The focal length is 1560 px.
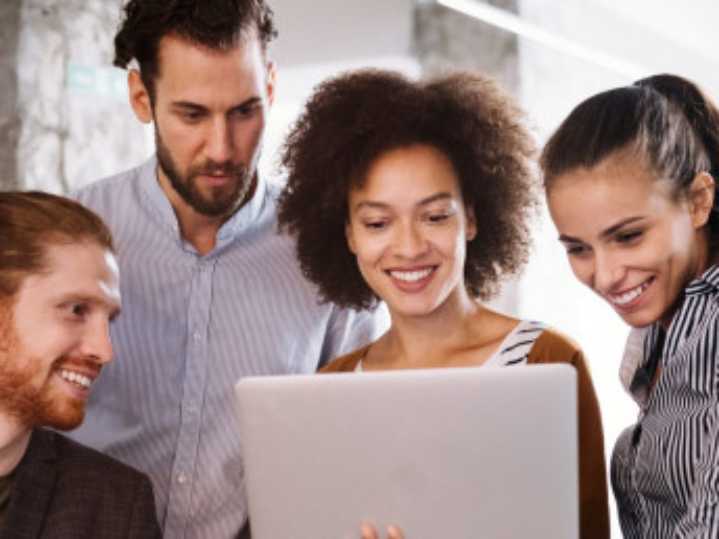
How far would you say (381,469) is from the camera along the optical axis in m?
2.03

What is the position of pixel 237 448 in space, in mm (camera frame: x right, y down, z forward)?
(-205, 300, 2607)

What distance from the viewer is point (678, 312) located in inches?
89.1

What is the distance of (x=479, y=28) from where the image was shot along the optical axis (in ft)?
19.7

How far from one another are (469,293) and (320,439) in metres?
0.68

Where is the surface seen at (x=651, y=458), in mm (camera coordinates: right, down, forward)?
(415, 271, 2275)

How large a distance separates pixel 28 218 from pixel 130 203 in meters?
0.39

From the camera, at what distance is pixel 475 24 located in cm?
600

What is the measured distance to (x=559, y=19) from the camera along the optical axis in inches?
241

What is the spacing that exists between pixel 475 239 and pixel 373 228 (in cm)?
27

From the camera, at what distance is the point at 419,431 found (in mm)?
2004

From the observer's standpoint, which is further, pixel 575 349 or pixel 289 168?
pixel 289 168

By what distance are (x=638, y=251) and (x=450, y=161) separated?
0.34m

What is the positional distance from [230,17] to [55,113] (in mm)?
1880

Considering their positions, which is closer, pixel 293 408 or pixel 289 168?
pixel 293 408

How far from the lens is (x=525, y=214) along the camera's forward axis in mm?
2643

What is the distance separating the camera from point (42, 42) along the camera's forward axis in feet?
14.0

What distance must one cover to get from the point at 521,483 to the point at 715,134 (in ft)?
2.20

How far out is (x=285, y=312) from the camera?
8.83 feet

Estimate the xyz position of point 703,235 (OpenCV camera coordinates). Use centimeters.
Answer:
(50, -5, 234)

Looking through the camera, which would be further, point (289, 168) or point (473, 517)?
point (289, 168)
